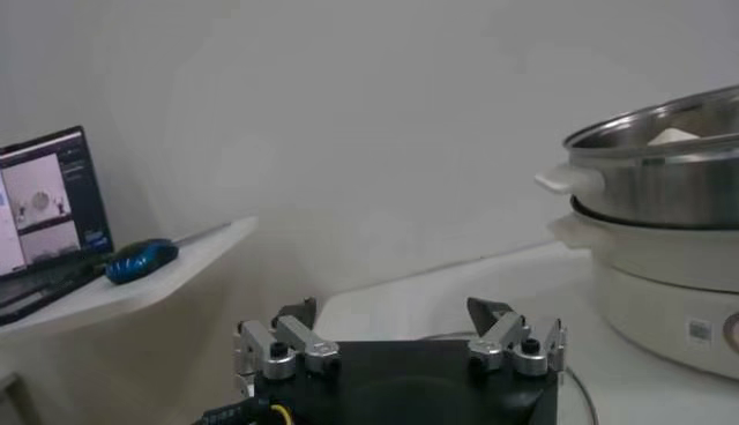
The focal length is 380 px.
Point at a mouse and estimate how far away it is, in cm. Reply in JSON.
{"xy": [147, 254], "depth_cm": 44.5}
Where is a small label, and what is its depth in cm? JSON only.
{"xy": [699, 329], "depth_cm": 32.7}
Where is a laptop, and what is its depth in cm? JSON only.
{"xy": [54, 232], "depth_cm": 67.1}
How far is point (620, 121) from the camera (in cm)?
48.8
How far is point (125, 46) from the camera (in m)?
0.701
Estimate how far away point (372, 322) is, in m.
0.617
